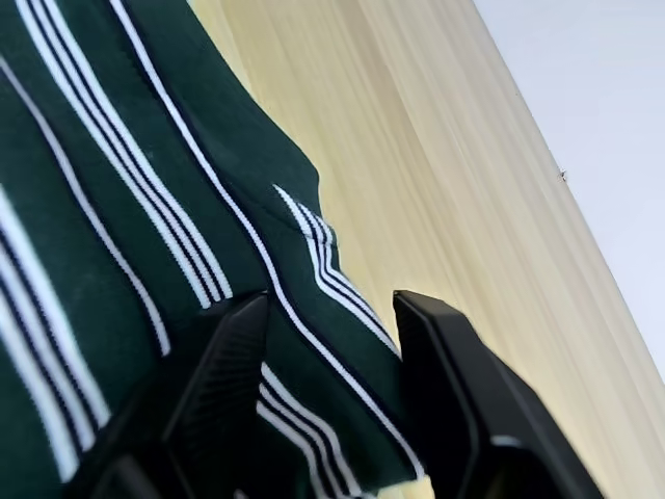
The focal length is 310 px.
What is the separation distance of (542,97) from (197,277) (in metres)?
0.71

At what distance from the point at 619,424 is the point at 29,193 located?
0.47 meters

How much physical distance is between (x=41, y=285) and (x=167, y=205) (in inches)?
1.49

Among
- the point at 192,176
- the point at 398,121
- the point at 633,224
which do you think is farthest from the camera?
the point at 633,224

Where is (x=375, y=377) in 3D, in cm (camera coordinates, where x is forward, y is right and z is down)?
(10.1, 1.4, 3.5)

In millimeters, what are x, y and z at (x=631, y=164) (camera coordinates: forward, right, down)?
(502, 480, -169)

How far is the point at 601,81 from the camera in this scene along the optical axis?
512 millimetres

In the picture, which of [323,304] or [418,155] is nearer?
[323,304]

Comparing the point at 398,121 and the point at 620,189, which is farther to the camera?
the point at 620,189

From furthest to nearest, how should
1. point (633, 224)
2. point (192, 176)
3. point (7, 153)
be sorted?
point (633, 224)
point (192, 176)
point (7, 153)

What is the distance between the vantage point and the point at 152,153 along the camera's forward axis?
98 mm

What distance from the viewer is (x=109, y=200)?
8.5 cm

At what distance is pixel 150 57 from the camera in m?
0.11

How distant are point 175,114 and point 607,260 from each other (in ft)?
2.24

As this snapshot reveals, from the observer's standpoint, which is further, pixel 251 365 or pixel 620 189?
pixel 620 189

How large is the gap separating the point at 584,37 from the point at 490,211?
1.621 feet

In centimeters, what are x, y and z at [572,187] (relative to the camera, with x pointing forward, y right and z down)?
(56.3, 42.7, -14.7)

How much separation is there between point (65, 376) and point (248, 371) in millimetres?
38

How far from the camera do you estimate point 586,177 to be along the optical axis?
54.5 cm

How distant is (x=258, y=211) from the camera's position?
0.11 metres

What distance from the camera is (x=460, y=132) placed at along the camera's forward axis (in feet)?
1.01

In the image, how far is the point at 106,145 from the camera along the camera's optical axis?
8.9 cm

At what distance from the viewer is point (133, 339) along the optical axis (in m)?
0.08
